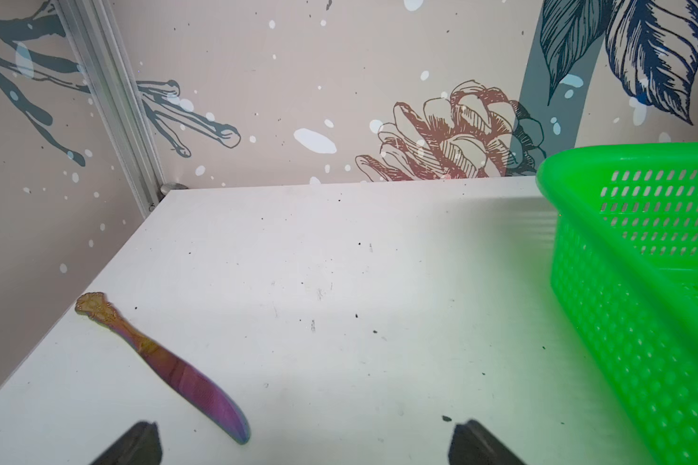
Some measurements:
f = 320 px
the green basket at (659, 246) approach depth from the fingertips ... 6.7 inches.
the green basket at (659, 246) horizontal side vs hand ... Right.
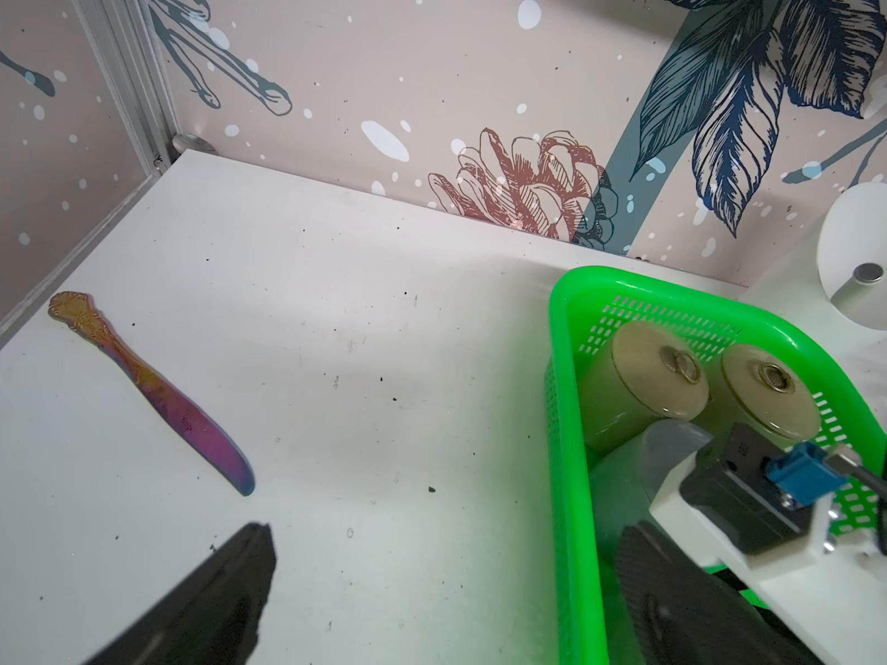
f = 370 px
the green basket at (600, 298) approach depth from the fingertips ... 9.2 inches.
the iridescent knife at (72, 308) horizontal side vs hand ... Left.
